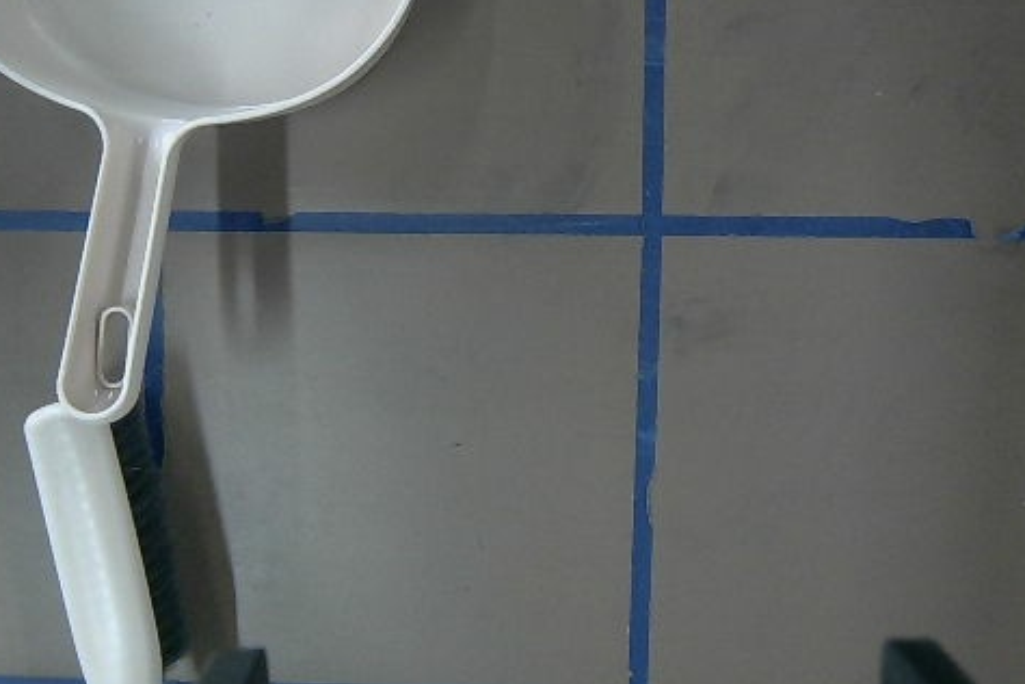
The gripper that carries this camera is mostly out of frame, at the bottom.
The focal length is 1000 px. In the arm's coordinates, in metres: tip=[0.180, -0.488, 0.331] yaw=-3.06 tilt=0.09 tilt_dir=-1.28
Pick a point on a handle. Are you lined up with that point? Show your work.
Handle: at (117, 275)
Going straight down, the gripper lands at: (539, 412)
Error right in the image ~ -0.180 m
Error up in the image ~ 0.070 m
Image right, in the arm's axes = (cos(yaw), sin(yaw)) = (cos(-3.06), sin(-3.06)) = (-0.997, -0.082)
Image up, in the arm's axes = (-sin(yaw), cos(yaw)) = (0.082, -0.997)
Move = error right * image right + error up * image up = -0.180 * (-0.997, -0.082) + 0.070 * (0.082, -0.997) = (0.185, -0.055) m
New position = tip + move = (0.180, -0.488) + (0.185, -0.055) = (0.365, -0.543) m
Length of the move = sqrt(0.185**2 + (-0.055)**2) = 0.193 m
Lined up (within 0.02 m)? 0.193 >= 0.02, so no
